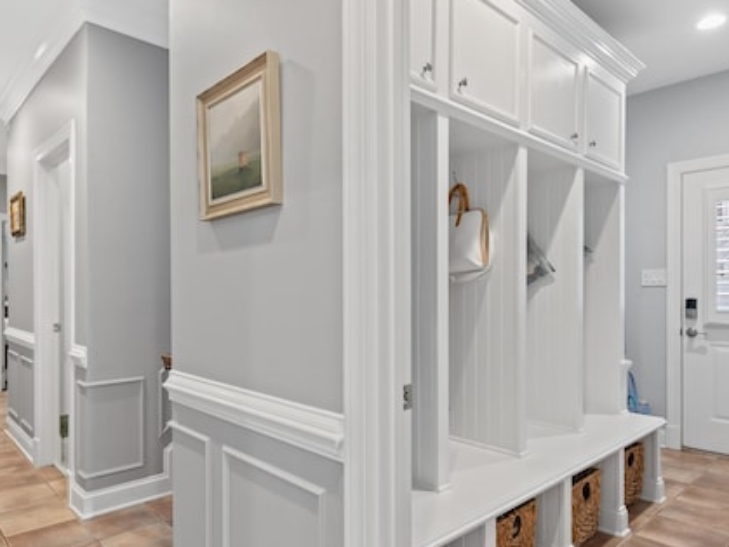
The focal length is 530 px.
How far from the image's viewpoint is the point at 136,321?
2.91 meters

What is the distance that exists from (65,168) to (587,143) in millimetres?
3177

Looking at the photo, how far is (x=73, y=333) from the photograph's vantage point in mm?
2895

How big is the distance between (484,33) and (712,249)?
2.84 m

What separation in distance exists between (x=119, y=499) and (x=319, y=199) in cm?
235

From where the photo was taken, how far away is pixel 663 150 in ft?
14.0

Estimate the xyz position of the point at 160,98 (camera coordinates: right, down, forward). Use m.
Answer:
(-1.18, -1.01, 3.05)

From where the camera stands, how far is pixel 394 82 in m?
1.28

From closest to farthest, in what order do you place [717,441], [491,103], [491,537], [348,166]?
[348,166]
[491,537]
[491,103]
[717,441]

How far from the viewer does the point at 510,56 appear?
228 centimetres

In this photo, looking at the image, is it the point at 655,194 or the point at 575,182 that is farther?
the point at 655,194

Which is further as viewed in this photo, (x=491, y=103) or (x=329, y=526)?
(x=491, y=103)

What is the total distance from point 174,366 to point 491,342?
1324 millimetres

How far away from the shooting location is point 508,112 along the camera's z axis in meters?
2.24

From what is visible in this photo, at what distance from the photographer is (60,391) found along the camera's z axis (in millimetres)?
3381

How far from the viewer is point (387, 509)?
1248 mm

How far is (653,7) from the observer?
10.3 ft

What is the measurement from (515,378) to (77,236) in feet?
7.72

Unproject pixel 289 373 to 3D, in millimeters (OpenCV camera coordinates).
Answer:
(-206, 272, 1425)

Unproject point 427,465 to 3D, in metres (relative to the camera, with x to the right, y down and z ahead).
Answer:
(0.22, 0.70, 1.94)

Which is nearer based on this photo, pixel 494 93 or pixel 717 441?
pixel 494 93

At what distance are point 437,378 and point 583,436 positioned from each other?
1146 millimetres

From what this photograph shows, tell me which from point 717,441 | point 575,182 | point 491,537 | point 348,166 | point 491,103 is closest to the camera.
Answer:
point 348,166
